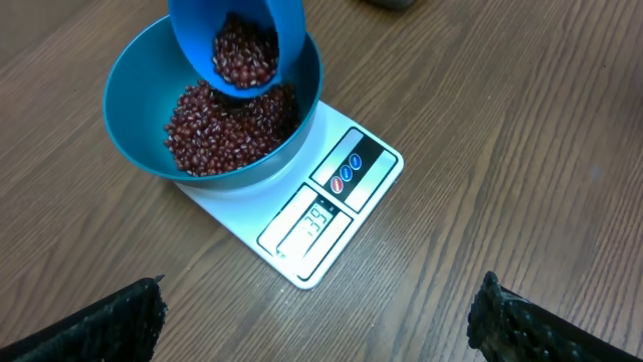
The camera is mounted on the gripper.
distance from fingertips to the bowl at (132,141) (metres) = 0.220
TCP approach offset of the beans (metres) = 0.198
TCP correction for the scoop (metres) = left 0.060, up 0.068
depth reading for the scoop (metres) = 0.241
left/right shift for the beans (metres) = left 0.077
